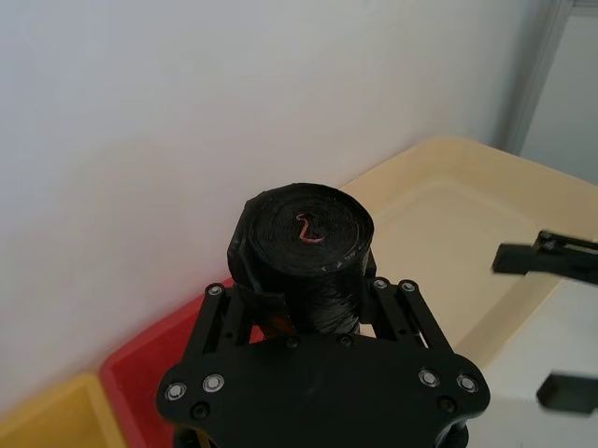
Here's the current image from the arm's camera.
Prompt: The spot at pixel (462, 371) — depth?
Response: Approximately 0.111 m

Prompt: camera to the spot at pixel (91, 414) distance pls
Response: Approximately 0.328 m

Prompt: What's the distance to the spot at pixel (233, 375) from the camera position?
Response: Approximately 0.112 m

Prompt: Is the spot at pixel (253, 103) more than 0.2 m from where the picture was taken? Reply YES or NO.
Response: YES

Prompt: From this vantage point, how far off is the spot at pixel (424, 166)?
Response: Approximately 0.625 m

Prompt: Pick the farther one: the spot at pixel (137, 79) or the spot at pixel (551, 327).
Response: The spot at pixel (551, 327)

